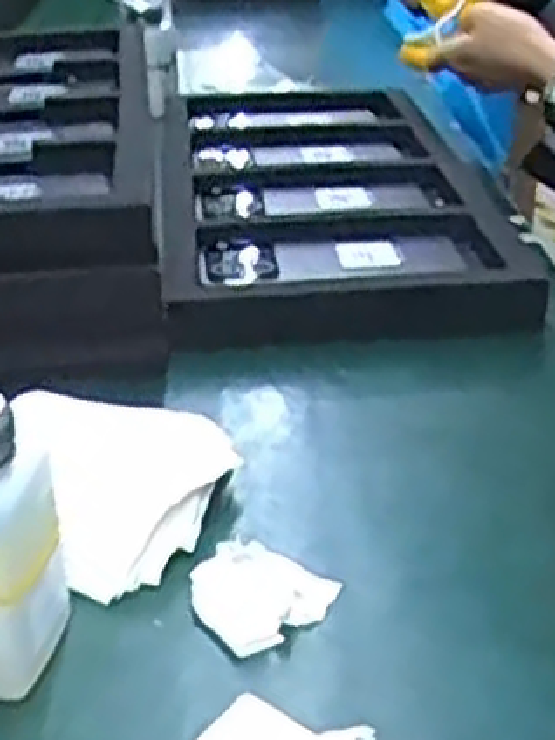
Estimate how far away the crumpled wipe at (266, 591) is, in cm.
47.3
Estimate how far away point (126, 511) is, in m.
0.527
